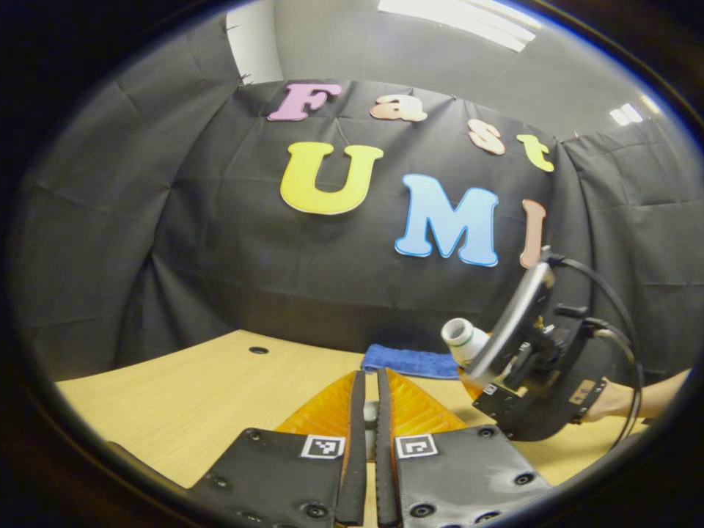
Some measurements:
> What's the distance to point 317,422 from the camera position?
64 millimeters.
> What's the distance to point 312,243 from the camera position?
747 millimeters.
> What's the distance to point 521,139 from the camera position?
816 millimeters.
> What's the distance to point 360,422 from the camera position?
64 millimeters.
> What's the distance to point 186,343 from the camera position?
688 millimeters.
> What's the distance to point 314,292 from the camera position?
728 millimeters.
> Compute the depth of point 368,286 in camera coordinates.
727 millimeters.
